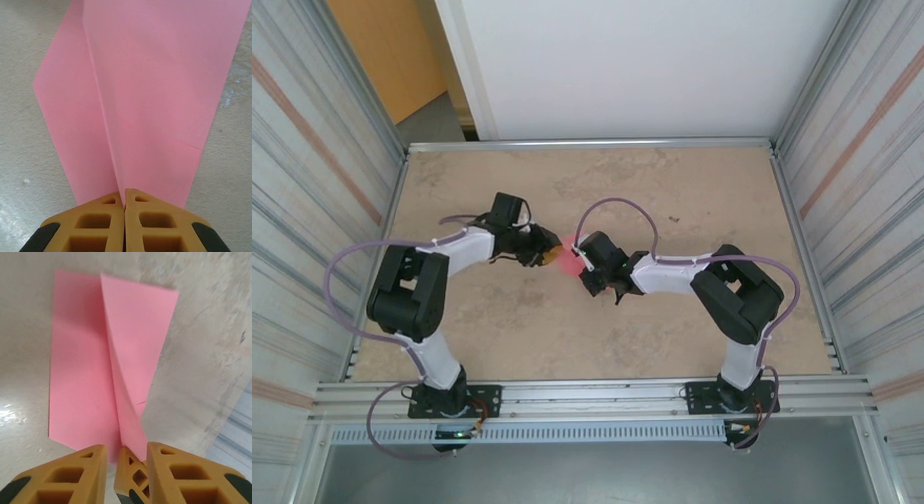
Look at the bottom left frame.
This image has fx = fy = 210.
offset from gripper axis to the folded pink paper near (x=84, y=384): Left: 1.0 in, up: 0.4 in
distance camera to the folded pink paper near (x=84, y=384): 5.1 in
